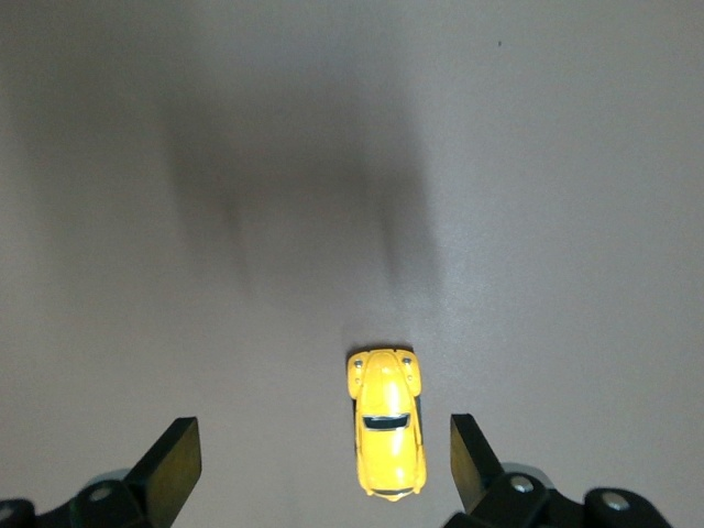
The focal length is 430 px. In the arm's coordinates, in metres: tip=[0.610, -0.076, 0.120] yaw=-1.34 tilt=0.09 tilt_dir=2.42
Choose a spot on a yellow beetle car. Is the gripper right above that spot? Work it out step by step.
Yellow beetle car: at (382, 374)
Where the gripper would land: (350, 324)
Error right in the picture ≈ 0.021 m
Error up in the picture ≈ -0.016 m
Picture right, in the arm's axes = (cos(yaw), sin(yaw)) = (cos(-1.34), sin(-1.34)) = (0.229, -0.973)
Picture up, in the arm's axes = (-sin(yaw), cos(yaw)) = (0.973, 0.229)
Move = error right · picture right + error up · picture up = 0.021 · (0.229, -0.973) + (-0.016) · (0.973, 0.229) = (-0.011, -0.024) m
New position = tip + move = (0.610, -0.076) + (-0.011, -0.024) = (0.599, -0.100) m
Length of the move = √((-0.011)² + (-0.024)²) = 0.026 m
Lined up (within 0.02 m)? 0.026 ≥ 0.02, so no
